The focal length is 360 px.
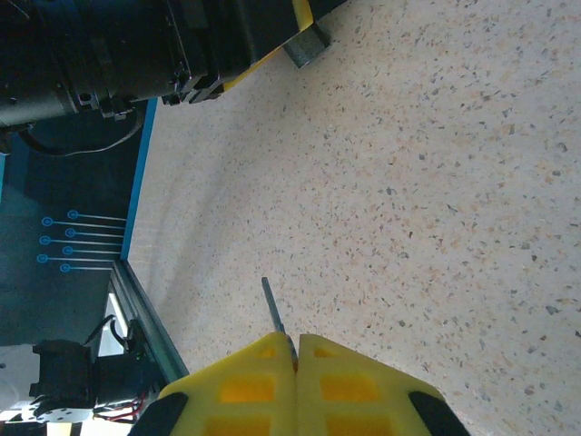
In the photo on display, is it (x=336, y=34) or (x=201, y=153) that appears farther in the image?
(x=201, y=153)

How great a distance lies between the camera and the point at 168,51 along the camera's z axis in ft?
0.642

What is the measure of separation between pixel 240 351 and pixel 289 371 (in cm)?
1.5

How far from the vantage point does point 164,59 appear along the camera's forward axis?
0.644 ft

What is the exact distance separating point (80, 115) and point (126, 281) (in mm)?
311

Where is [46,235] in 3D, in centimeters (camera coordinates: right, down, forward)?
(-46.0, 2.6, 66.0)

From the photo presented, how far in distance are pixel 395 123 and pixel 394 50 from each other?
0.153 ft

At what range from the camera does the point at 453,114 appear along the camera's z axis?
0.180 m

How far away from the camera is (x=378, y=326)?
8.01 inches

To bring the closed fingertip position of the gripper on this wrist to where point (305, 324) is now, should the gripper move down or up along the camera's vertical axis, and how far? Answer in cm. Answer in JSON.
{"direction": "down", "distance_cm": 3.9}

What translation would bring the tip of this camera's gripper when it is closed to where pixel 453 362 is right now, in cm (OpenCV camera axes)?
(7.5, 3.3, 7.5)

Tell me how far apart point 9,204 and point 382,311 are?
27.09 inches

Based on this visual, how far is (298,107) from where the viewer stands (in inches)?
11.20

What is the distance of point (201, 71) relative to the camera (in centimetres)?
18.6

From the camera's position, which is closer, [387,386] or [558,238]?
[387,386]

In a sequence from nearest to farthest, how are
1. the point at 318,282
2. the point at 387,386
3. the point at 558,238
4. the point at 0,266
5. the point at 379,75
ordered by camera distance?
the point at 387,386 < the point at 558,238 < the point at 379,75 < the point at 318,282 < the point at 0,266

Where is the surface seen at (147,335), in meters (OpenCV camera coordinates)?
(-0.208, 0.164, 0.509)

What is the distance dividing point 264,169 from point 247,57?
0.126 metres

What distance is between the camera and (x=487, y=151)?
0.165 meters

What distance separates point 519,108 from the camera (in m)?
0.156

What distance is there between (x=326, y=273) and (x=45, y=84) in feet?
0.623

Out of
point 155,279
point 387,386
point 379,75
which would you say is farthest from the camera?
point 155,279

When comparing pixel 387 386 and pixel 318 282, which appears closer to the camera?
pixel 387 386

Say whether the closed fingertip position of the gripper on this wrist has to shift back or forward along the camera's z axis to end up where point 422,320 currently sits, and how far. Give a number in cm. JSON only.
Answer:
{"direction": "forward", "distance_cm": 8.9}

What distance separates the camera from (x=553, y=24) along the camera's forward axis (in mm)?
149

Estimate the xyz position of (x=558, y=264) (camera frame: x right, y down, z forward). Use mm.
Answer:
(105, 17, 139)

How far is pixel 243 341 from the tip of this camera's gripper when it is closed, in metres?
0.236
